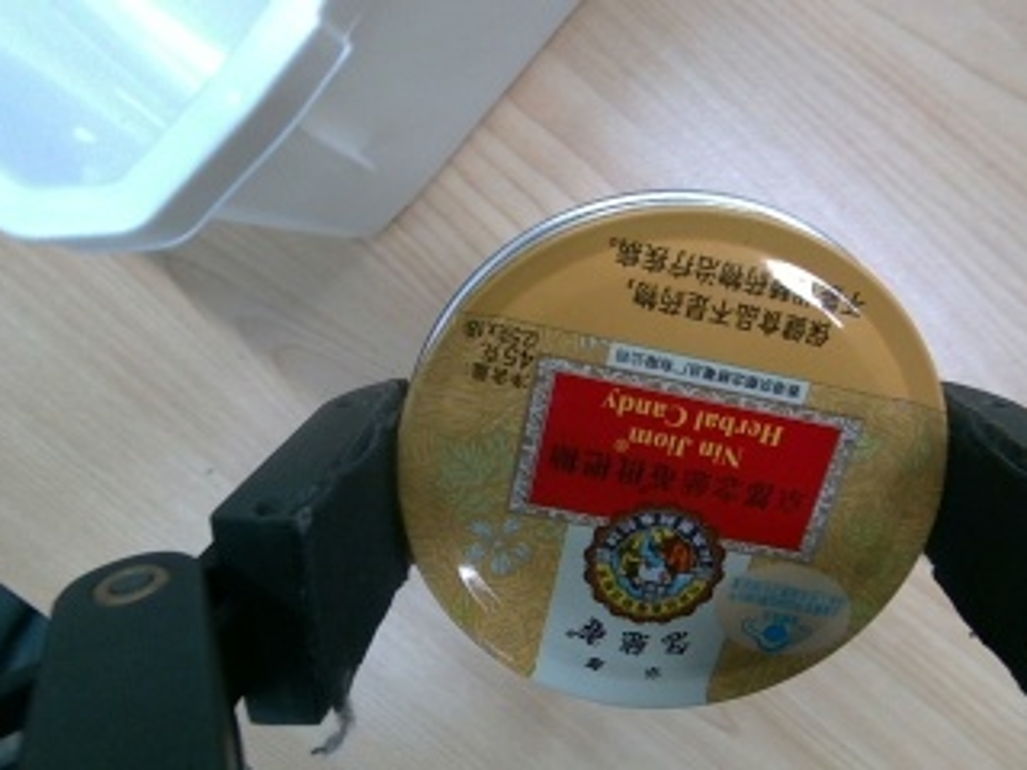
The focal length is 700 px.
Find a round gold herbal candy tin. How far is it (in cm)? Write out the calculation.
Pixel: (672, 514)
Endpoints: (402, 449), (945, 449)
Apparent size = 945 - 402 = 543 px
Real size ≈ 5.9 cm
Depth = focal length · real size / apparent size = 700 · 5.9 / 543 = 7.6 cm
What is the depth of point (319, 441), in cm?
7.6
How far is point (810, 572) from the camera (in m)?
0.080
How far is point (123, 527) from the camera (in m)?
0.235
